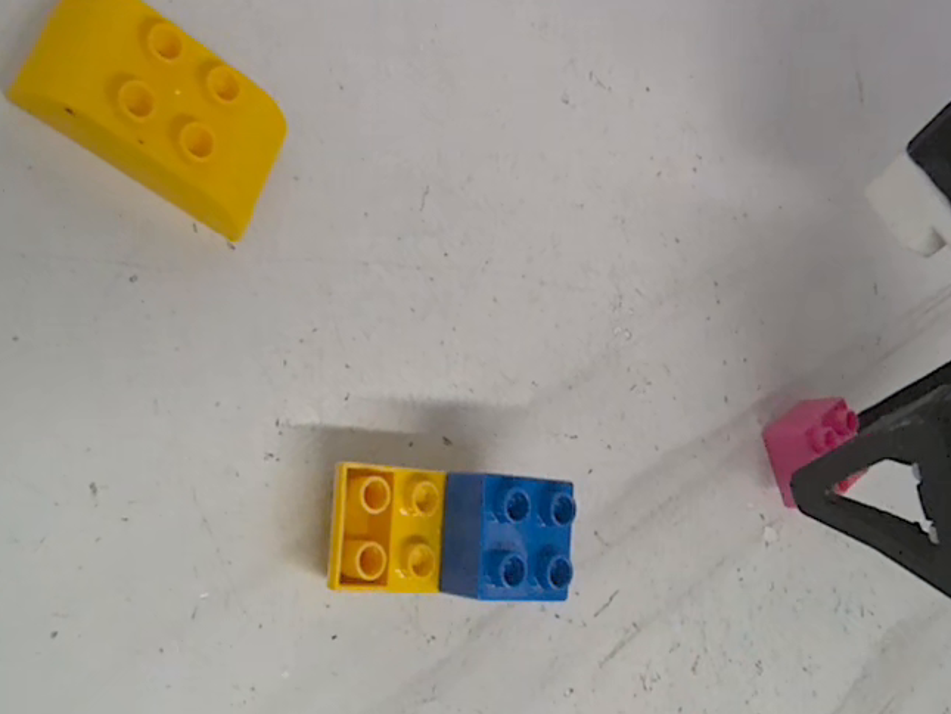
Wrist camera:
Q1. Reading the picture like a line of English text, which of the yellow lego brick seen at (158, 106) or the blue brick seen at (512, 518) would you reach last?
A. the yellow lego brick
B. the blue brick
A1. B

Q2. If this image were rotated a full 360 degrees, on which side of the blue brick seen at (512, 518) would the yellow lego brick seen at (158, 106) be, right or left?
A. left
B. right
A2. A

